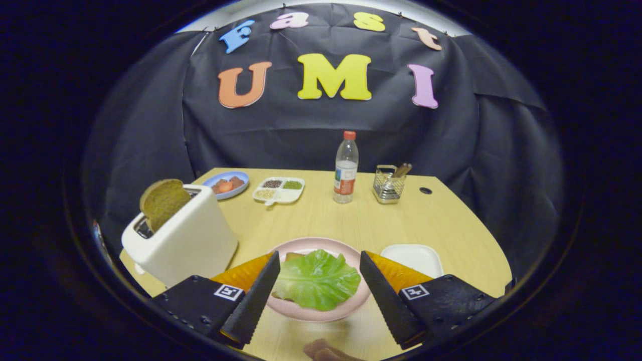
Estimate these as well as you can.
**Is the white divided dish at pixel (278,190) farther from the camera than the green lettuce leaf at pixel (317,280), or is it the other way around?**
the white divided dish

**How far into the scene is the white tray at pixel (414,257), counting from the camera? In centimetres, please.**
about 27.5 cm

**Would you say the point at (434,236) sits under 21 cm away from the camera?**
no

